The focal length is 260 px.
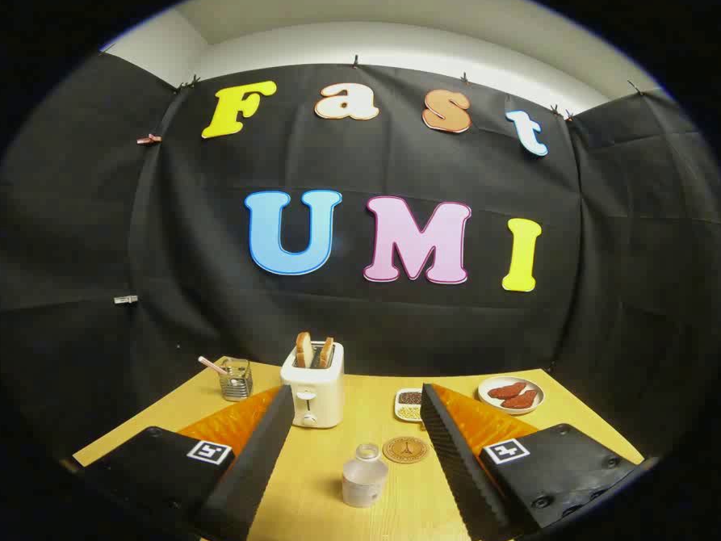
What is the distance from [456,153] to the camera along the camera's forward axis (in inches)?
32.50

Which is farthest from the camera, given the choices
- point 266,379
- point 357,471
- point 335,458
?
point 266,379

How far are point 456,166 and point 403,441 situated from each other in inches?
37.32

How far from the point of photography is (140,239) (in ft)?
2.526

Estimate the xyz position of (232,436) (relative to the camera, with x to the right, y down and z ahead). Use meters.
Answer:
(-0.054, 0.078, 0.079)

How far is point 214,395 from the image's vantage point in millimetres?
537

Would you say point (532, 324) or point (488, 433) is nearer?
point (488, 433)

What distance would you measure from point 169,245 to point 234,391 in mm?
650

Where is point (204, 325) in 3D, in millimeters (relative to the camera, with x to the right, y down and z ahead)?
(-560, 222, 813)

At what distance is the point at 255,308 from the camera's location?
81.7cm

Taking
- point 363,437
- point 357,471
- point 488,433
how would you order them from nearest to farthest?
point 488,433 < point 357,471 < point 363,437

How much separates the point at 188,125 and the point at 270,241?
28.92 inches

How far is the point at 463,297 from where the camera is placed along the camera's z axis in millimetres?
850

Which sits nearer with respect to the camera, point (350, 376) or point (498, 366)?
point (350, 376)

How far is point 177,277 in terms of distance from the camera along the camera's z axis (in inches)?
31.25

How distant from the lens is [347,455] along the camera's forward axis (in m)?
0.384

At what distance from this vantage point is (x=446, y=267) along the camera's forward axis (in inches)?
33.21

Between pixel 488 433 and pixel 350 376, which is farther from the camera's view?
pixel 350 376

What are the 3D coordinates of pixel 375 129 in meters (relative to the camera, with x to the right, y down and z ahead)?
(0.050, -0.571, 0.809)

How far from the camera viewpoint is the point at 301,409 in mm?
452

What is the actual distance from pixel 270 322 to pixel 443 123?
1.031 metres

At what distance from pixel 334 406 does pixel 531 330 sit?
84.4cm

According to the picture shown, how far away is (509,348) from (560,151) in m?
1.050
